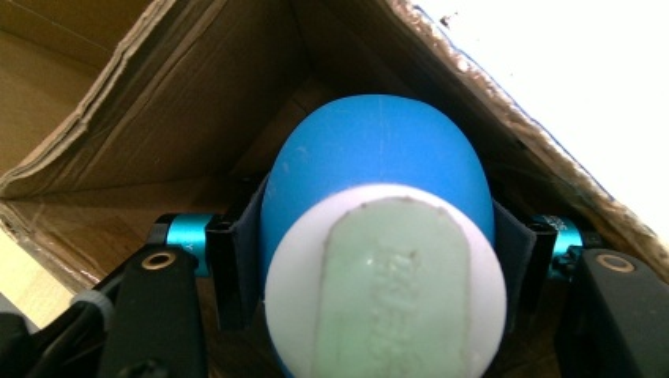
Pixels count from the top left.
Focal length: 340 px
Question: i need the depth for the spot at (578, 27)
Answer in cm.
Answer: 22.5 centimetres

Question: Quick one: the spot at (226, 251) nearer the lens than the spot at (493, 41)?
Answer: yep

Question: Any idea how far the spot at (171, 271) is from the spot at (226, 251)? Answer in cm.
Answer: 1.4 centimetres

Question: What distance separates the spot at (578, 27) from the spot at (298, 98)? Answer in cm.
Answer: 19.1 centimetres

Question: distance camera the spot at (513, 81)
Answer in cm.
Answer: 22.9 centimetres

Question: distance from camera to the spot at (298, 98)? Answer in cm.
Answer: 22.9 centimetres

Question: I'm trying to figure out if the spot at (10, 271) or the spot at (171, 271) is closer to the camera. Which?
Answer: the spot at (171, 271)

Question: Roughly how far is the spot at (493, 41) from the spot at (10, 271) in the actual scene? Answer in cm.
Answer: 39.0 centimetres

